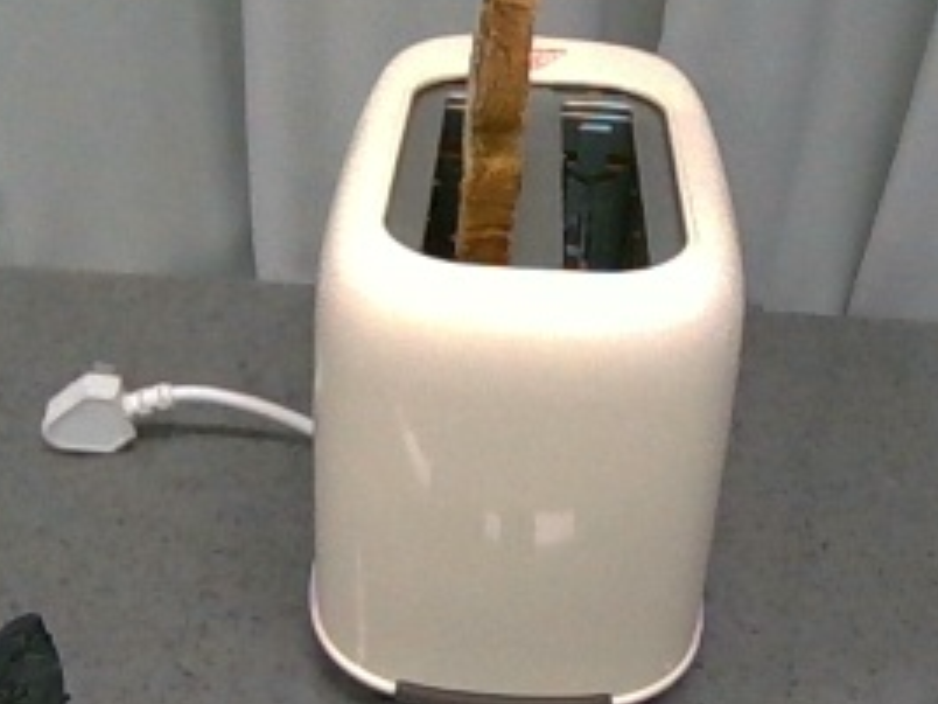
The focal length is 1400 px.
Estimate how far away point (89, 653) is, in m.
0.484
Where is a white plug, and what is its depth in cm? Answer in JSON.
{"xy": [96, 411], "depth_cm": 57.5}
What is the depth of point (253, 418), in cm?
60.0
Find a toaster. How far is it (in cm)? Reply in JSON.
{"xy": [530, 397], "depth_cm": 38.9}
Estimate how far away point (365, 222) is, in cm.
41.4
